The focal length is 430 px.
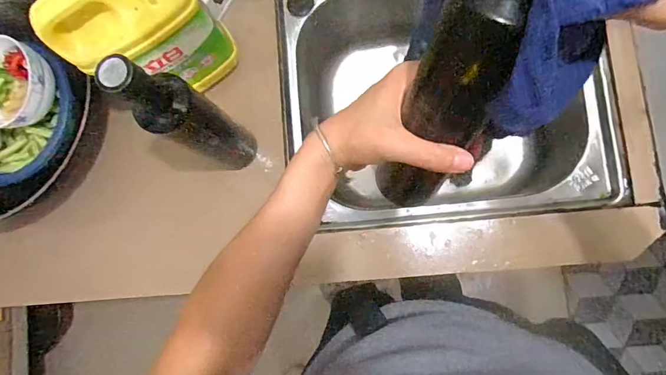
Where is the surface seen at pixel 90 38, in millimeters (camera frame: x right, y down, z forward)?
(-242, -149, 425)

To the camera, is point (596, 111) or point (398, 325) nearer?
point (398, 325)

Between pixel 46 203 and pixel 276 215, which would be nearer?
pixel 276 215

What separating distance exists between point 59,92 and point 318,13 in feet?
1.212

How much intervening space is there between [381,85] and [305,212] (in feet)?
0.381

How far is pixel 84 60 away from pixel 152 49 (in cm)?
6.7

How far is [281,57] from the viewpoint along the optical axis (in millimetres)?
619

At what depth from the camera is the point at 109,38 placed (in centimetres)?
43.1

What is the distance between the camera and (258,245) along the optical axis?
332mm

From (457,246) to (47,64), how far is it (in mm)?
567

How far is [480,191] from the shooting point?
0.702 m

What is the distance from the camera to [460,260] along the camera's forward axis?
547 millimetres

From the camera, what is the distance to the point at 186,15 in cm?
45.4

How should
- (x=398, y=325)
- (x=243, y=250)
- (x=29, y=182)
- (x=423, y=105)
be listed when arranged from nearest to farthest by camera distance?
1. (x=423, y=105)
2. (x=243, y=250)
3. (x=398, y=325)
4. (x=29, y=182)

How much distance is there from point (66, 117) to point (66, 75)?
2.17 inches

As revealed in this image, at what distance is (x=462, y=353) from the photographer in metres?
0.318

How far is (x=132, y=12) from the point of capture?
420 millimetres

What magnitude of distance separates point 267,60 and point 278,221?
1.325 ft

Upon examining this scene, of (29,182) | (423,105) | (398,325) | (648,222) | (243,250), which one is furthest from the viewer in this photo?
(29,182)

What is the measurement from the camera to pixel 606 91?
1.816ft

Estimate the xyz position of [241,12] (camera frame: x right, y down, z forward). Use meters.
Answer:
(-0.134, -0.256, 0.624)

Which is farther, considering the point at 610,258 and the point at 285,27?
the point at 285,27

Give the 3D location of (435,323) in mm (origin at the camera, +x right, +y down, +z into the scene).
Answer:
(91, 121, 378)
